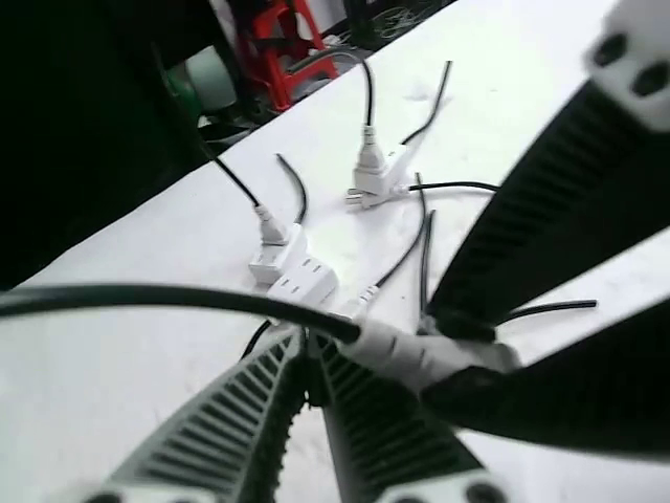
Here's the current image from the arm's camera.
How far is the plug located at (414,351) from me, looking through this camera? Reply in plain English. Around 100 millimetres.
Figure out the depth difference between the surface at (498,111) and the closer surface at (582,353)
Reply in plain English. It's 362 millimetres farther away.
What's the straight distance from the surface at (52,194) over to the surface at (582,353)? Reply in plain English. Somewhere around 580 millimetres.
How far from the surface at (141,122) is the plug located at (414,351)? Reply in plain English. Roughly 569 millimetres in a straight line.
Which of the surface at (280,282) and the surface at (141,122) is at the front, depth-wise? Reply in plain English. Should be the surface at (280,282).
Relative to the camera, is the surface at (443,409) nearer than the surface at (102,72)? Yes
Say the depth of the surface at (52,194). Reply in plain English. It's roughly 528 millimetres from the lens.
